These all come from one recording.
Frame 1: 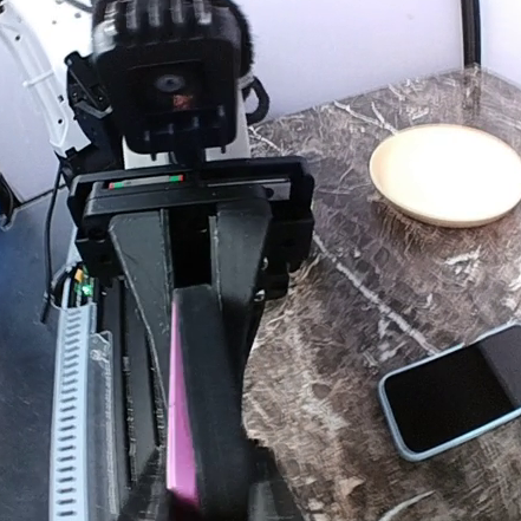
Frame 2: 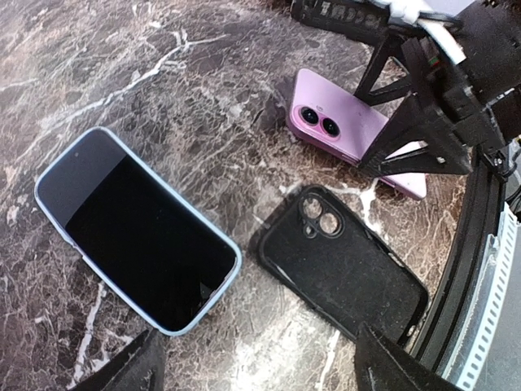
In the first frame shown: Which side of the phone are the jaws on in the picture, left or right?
left

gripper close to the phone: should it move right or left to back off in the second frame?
right

